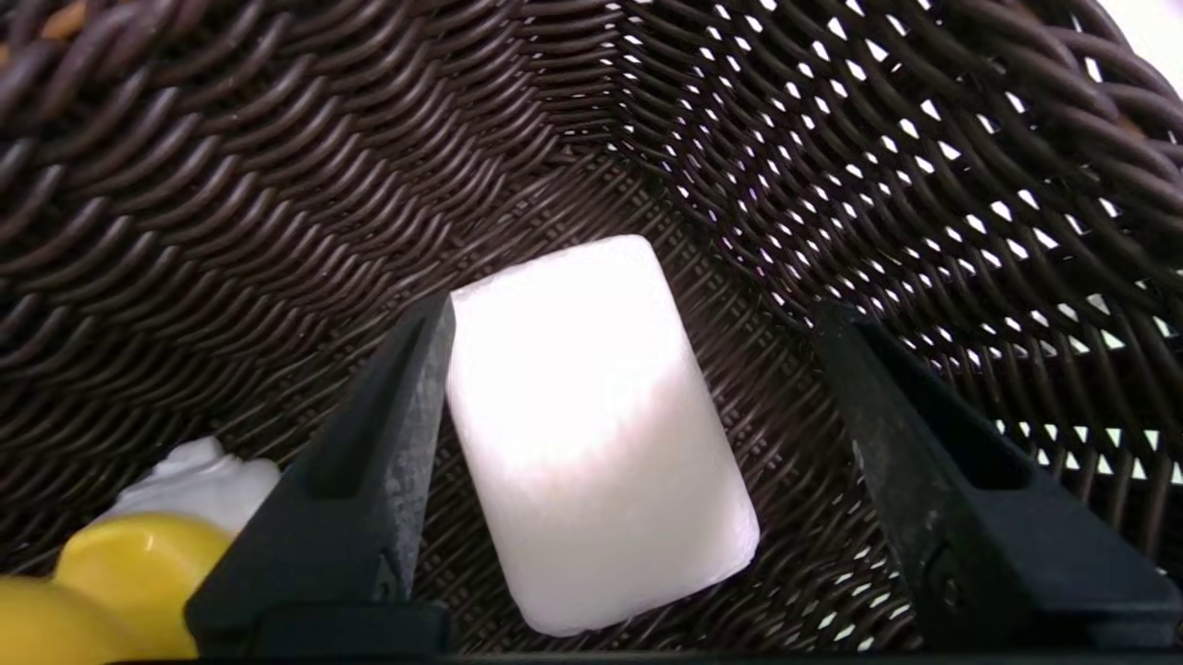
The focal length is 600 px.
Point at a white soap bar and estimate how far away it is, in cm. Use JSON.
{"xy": [589, 428], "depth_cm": 14.0}
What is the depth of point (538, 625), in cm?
13.4
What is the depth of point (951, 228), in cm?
12.1
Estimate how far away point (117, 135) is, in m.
0.096
